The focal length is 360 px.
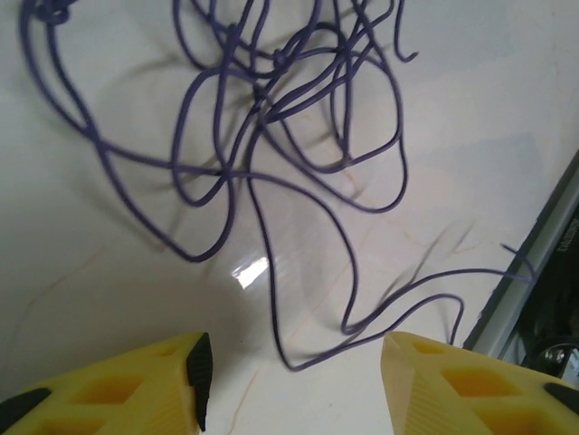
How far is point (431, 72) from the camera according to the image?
0.548 ft

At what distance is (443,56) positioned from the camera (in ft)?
0.569

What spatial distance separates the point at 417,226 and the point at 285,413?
97 mm

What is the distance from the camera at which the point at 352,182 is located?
13.7cm

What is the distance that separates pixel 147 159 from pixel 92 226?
0.021 m

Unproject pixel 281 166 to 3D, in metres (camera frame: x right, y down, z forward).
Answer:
(-0.003, -0.017, 0.118)

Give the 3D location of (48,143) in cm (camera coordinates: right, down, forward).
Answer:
(-5.4, -1.7, 7.9)

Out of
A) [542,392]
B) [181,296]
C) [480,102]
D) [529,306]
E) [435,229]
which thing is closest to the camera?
[542,392]

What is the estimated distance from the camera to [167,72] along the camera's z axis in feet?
0.311

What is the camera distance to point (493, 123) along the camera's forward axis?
20.6 cm

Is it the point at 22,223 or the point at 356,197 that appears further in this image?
the point at 356,197

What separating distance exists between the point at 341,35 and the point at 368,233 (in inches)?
2.99

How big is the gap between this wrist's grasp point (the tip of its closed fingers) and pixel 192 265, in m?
0.036

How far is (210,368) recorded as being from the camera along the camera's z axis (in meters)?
0.095

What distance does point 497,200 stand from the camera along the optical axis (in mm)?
210

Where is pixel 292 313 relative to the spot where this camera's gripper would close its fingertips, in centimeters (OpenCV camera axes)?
(-0.1, -0.2, 2.8)

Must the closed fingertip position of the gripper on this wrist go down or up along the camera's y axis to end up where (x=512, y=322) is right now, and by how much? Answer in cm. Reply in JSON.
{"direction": "down", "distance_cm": 3.3}

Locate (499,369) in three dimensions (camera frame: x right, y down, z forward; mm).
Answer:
(41, 30, 69)

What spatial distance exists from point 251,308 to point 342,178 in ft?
0.190

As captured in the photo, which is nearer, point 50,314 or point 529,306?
point 50,314

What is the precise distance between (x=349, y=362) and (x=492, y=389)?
0.075 meters

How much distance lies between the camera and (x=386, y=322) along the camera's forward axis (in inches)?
5.95

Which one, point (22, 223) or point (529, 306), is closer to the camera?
point (22, 223)

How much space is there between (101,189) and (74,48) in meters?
0.033

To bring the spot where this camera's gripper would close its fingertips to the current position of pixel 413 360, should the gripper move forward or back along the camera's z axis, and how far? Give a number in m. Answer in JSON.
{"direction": "back", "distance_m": 0.020}

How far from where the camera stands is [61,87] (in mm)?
81

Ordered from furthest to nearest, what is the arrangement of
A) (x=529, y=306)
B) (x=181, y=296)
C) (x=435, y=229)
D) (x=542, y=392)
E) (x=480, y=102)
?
(x=529, y=306) → (x=480, y=102) → (x=435, y=229) → (x=181, y=296) → (x=542, y=392)
